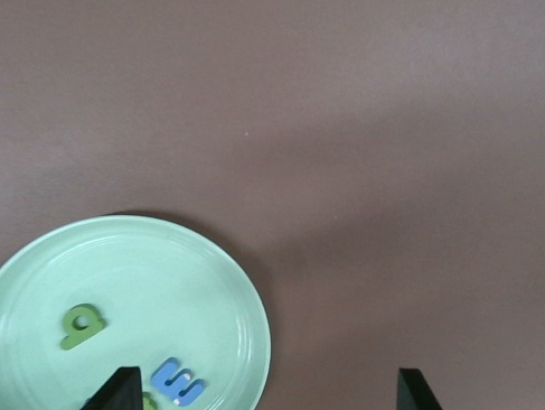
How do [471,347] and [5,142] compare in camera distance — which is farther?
[471,347]

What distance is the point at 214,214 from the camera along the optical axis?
0.326 meters

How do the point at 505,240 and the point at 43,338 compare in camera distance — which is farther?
the point at 505,240

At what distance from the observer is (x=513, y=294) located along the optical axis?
1.223ft

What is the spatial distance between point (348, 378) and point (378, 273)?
0.304ft

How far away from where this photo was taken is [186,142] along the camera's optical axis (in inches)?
12.54

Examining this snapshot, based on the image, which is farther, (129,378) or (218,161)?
(218,161)

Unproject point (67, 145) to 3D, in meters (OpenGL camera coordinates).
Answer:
(-0.140, 0.041, -0.307)

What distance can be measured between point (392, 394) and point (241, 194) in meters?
0.218

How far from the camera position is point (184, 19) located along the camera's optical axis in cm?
31.1

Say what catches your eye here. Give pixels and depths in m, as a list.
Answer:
- green rounded letter (81,326): 0.315 m

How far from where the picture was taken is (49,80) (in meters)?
0.302

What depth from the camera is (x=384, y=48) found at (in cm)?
33.3

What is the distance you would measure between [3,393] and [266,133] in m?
0.260

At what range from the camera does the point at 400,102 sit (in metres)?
0.339

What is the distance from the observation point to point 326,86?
1.081 feet

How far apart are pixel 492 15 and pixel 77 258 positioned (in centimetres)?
36.7

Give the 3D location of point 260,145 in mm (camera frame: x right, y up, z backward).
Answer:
(-9, 44, -326)
